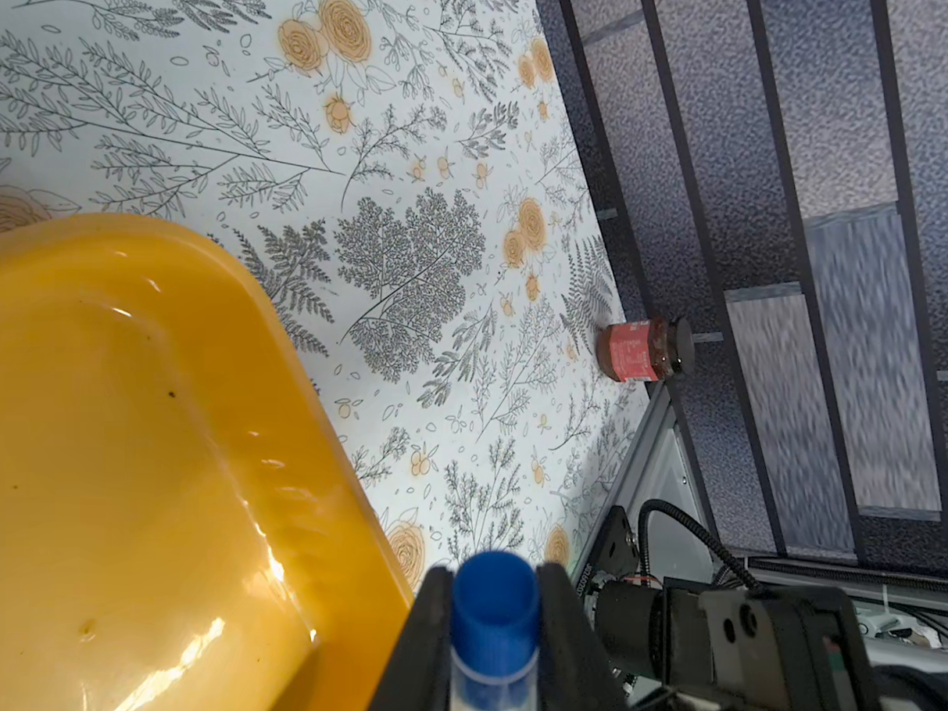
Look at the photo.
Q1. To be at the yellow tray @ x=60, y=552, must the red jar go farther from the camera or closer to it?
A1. closer

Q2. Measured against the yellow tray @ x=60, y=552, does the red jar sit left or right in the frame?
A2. right

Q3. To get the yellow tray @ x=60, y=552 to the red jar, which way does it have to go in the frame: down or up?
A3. up

